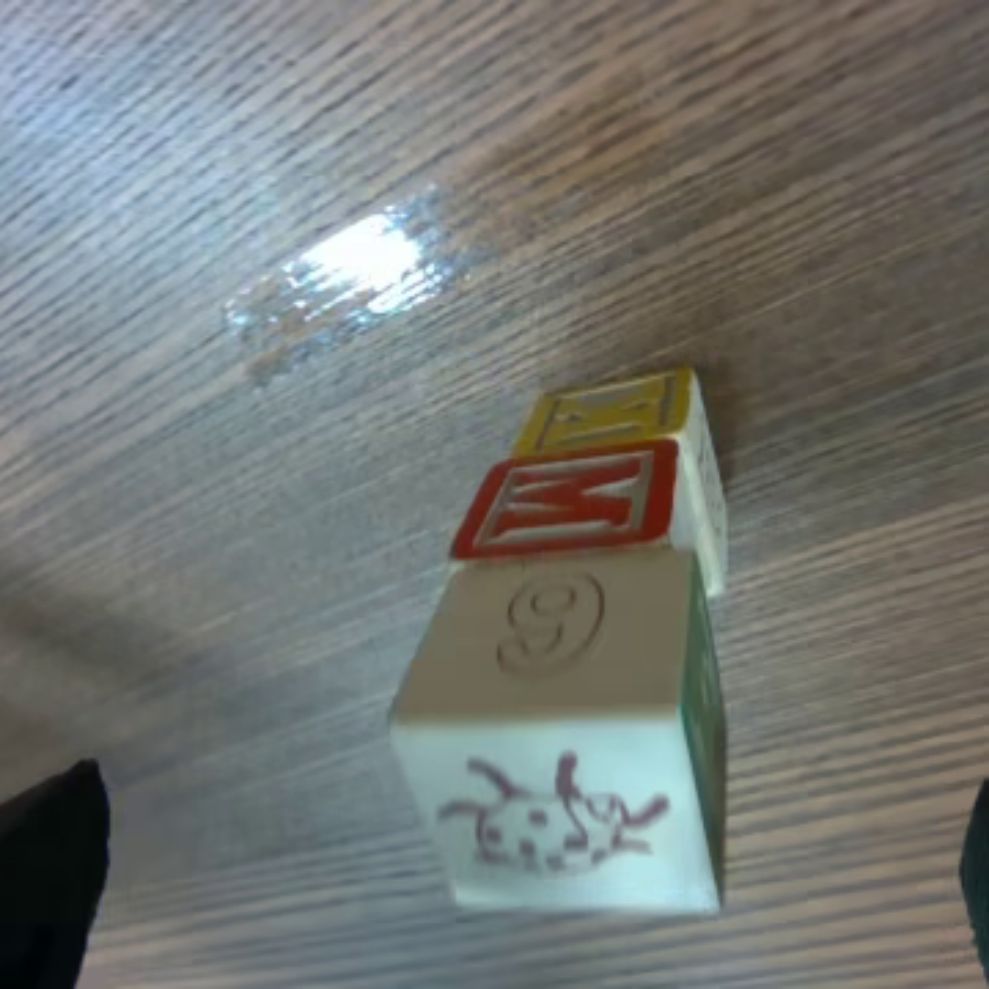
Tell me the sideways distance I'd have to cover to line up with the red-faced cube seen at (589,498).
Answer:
Right 0.7 cm
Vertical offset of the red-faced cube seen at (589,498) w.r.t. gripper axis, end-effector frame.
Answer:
Up 2.0 cm
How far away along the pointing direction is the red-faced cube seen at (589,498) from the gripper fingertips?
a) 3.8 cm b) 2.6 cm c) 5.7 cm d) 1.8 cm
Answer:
a
